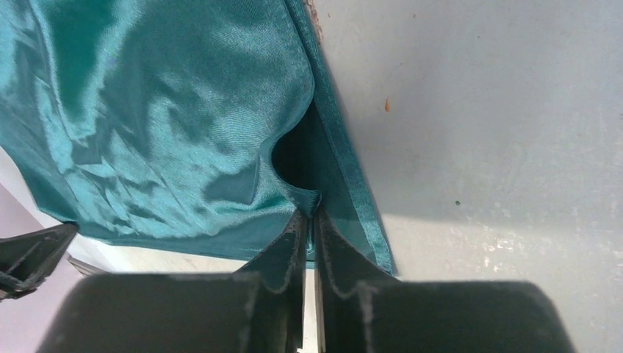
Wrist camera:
Ignoring sideways offset, the shiny teal satin napkin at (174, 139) is ahead of the fingertips along the approach axis by 4.9 cm.
The shiny teal satin napkin is positioned to the gripper's left.
